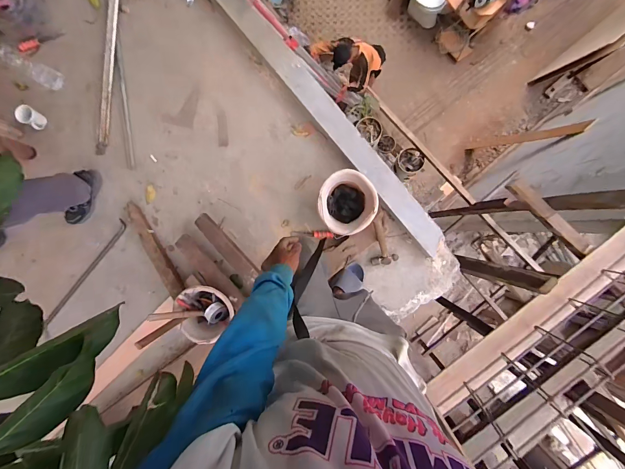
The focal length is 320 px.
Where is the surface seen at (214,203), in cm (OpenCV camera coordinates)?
(-47.0, -15.0, 151.1)

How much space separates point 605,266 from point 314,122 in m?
1.343

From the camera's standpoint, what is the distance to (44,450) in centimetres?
28.7

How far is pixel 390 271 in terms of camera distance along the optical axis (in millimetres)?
1439

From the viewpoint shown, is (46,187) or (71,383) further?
(46,187)

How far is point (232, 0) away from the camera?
1462mm

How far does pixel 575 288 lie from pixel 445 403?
0.728m

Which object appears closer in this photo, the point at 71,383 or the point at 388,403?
the point at 71,383

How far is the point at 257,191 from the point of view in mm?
1524

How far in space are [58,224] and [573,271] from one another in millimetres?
2339

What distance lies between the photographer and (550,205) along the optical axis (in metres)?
1.333

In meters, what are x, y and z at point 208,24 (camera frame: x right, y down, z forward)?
(-0.499, -1.011, 1.517)

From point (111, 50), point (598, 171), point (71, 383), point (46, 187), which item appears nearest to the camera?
point (71, 383)

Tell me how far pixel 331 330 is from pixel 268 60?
1306mm

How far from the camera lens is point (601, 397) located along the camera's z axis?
1229 millimetres

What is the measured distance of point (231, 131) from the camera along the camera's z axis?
1504 millimetres

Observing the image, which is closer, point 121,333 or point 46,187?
point 46,187

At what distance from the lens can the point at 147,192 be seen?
60.74 inches

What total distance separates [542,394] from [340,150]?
3.982ft

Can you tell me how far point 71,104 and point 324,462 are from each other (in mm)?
1933

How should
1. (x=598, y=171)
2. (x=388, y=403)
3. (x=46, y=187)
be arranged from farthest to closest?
(x=598, y=171), (x=46, y=187), (x=388, y=403)

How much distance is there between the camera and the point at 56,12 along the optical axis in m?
1.528

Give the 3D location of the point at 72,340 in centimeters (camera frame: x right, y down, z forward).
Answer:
(-22.0, 9.7, 29.0)
